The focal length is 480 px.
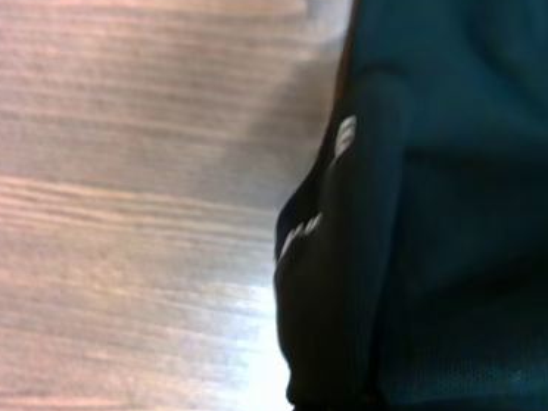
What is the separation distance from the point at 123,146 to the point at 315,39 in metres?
0.13

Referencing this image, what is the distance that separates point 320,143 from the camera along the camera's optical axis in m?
0.28

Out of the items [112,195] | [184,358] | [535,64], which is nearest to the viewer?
[535,64]

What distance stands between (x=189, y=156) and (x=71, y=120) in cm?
7.1

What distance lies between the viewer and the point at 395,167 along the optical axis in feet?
0.87

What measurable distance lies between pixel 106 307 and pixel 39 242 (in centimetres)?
5.9

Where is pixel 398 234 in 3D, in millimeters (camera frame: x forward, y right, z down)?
(260, 70, 16)

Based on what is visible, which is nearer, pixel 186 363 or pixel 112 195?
pixel 112 195

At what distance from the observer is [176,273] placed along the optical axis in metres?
0.32

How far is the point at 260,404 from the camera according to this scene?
1.129ft

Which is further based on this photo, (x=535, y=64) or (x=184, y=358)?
(x=184, y=358)

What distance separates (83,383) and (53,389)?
0.077 ft

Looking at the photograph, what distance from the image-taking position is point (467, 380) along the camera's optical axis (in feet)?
0.80

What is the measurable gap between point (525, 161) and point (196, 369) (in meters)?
0.26

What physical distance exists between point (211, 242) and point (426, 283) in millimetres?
137

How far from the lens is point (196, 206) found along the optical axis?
0.31 metres

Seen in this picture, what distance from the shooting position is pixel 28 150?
31.3 cm

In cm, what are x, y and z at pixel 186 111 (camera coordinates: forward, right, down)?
(29.0, -4.9, -5.4)

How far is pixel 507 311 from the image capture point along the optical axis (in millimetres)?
245

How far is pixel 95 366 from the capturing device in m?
0.36

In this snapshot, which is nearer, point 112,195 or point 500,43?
point 500,43

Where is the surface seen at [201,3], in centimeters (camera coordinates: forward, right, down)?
(27.1, -3.8, -10.9)

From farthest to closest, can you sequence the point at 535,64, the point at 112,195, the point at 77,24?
the point at 112,195 → the point at 77,24 → the point at 535,64
